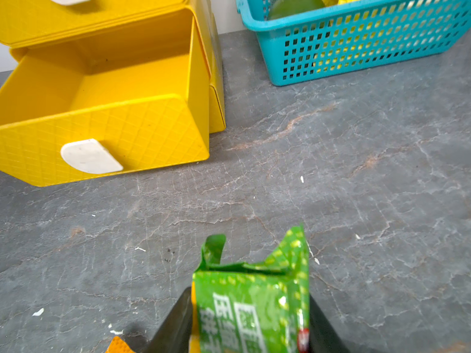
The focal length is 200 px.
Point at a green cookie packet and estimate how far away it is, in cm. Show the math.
Pixel: (249, 299)
Edge pixels: (192, 294), (309, 294)
Size in pixels = 309 - 192 = 117 px
Physical size ≈ 4.1 cm
Depth = focal length * physical size / size in pixels = 200 * 4.1 / 117 = 7.0 cm
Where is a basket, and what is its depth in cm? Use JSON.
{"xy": [367, 33], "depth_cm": 27.0}
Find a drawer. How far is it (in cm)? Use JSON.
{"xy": [116, 86], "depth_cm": 25.8}
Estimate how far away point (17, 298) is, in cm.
22.9
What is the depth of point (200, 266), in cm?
8.0
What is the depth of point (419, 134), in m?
0.256
